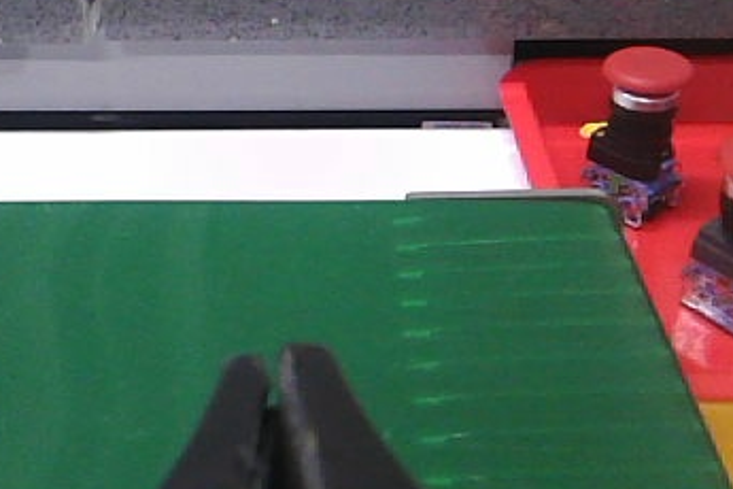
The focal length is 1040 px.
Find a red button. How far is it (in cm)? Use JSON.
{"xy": [649, 71], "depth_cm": 45.3}
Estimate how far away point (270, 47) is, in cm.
55.2
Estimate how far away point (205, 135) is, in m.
0.574
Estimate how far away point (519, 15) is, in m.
0.525
